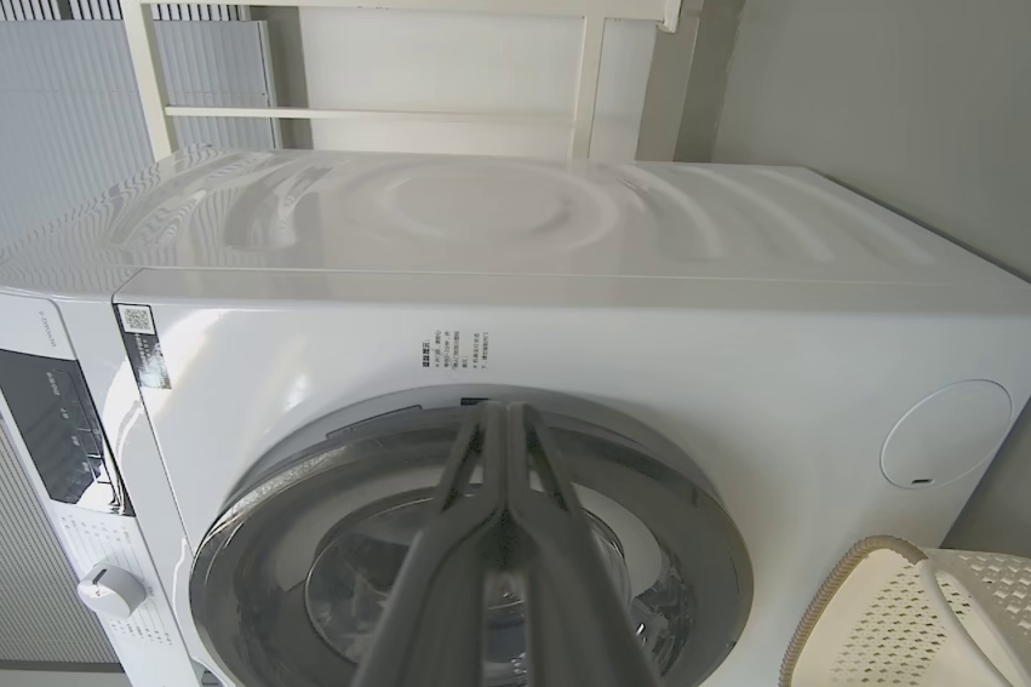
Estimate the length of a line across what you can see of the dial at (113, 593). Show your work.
Real size ≈ 5.0 cm
Edge pixels: (90, 570), (132, 612)
Apparent size = √((132 − 90)² + (612 − 570)²) = 59 px
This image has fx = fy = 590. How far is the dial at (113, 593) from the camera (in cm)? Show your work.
Depth = focal length × real size ÷ apparent size = 590 × 5.0 ÷ 59 = 50.0 cm
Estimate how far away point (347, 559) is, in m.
0.464
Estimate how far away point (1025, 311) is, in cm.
37.8
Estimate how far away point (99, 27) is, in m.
0.944
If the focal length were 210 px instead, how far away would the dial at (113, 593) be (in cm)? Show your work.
Depth = focal length × real size ÷ apparent size = 210 × 5.0 ÷ 59 = 17.8 cm
